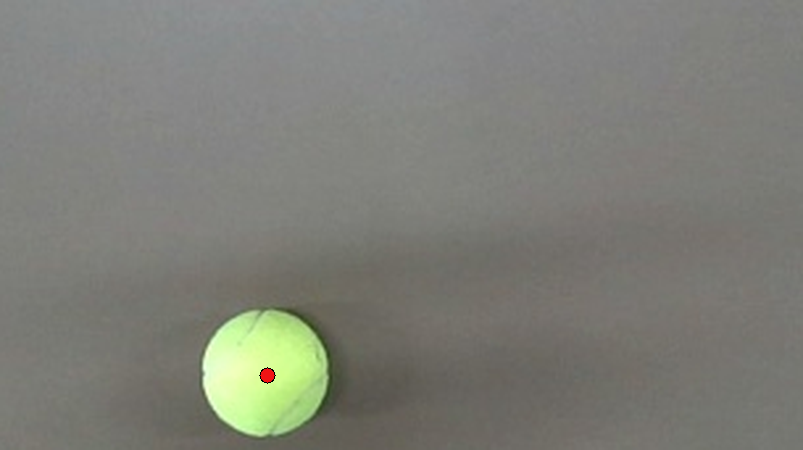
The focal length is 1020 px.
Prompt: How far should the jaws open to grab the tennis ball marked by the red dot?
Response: 6.5 cm

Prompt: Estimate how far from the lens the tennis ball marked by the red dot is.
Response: 51.0 cm

